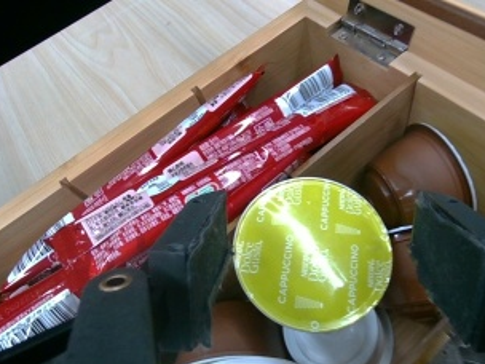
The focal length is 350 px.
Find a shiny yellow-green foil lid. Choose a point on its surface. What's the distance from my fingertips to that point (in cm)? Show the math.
Where the fingertips would meet: pixel (317, 211), depth ≈ 11.2 cm
Shiny yellow-green foil lid: pixel (311, 245), depth ≈ 11.5 cm
Forward = object depth − fingertip depth = 11.5 − 11.2 = 0.3 cm
Right of the fingertips ≈ -0.2 cm
Down from the fingertips ≈ 1.1 cm
Distance = √(forward² + right² + down²) = √(0.3² + (-0.2)² + 1.1²) = 1.2 cm
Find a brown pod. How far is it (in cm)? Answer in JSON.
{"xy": [244, 332], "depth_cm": 12.9}
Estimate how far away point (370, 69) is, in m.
0.159
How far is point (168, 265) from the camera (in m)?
0.066
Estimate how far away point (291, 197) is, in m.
0.124
